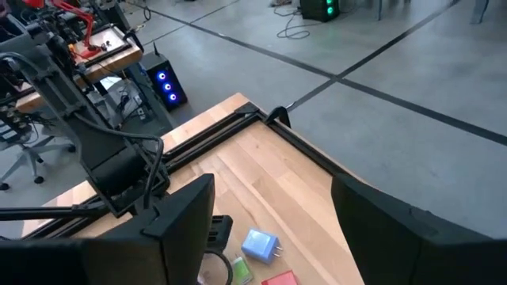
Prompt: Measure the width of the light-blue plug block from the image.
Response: About 57 millimeters across.

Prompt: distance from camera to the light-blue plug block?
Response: Around 462 millimeters.

